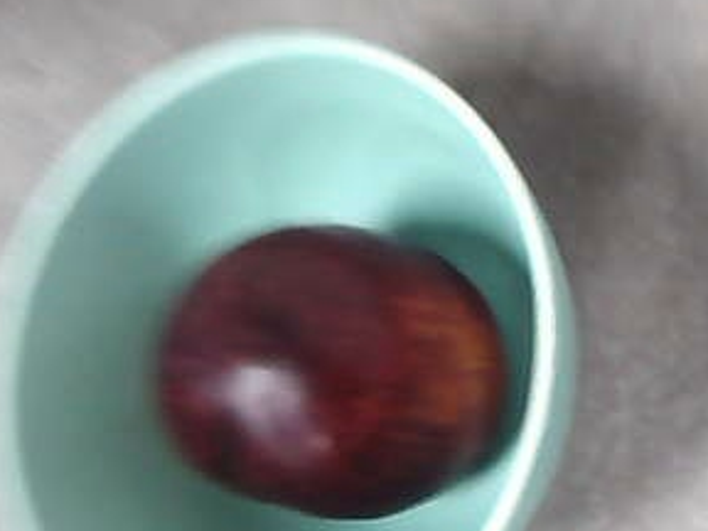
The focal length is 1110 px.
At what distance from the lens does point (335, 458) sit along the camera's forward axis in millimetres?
200

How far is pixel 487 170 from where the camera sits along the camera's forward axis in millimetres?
207

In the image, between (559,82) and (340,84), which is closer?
(340,84)

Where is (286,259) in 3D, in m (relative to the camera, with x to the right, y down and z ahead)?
(-0.012, -0.001, 0.212)

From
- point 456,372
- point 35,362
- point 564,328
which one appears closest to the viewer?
point 564,328

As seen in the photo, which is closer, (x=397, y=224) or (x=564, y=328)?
(x=564, y=328)

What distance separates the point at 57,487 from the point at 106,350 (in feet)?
0.099

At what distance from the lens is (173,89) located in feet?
0.719

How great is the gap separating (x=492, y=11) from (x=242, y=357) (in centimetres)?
10.8

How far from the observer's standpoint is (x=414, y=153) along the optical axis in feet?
0.748

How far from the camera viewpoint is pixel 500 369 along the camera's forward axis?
0.224m

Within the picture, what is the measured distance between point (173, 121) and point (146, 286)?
0.134 feet

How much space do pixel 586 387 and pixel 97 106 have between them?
0.160 m

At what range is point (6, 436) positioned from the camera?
0.755 feet

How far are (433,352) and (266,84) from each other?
0.200ft

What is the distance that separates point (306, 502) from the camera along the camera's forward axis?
207mm

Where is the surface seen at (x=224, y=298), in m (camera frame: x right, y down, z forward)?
(-0.024, 0.006, 0.210)

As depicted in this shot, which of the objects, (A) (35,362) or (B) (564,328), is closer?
(B) (564,328)

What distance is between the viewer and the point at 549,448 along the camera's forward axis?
0.608ft

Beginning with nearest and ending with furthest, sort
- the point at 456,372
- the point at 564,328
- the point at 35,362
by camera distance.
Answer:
1. the point at 564,328
2. the point at 456,372
3. the point at 35,362

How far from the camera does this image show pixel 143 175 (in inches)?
9.07

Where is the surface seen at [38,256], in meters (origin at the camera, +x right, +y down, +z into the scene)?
(-0.061, -0.001, 0.228)

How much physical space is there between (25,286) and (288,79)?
0.066 metres
